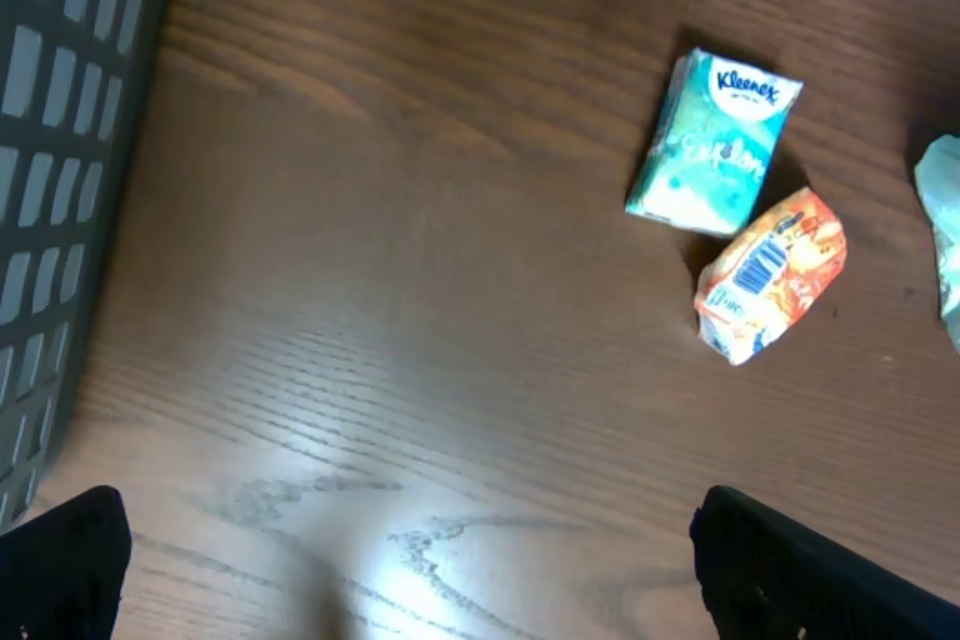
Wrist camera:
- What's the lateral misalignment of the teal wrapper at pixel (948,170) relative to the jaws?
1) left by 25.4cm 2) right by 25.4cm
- 2
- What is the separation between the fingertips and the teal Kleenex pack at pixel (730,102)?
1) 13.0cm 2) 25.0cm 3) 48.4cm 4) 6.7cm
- 2
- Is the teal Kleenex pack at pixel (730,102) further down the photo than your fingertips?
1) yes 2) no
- 2
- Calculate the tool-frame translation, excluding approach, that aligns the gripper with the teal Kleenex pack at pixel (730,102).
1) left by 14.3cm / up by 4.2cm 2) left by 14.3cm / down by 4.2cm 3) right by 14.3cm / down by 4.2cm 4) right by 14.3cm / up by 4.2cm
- 4
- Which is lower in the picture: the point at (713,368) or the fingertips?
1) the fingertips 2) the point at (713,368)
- 1
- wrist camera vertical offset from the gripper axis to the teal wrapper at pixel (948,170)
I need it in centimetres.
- up by 1.3cm
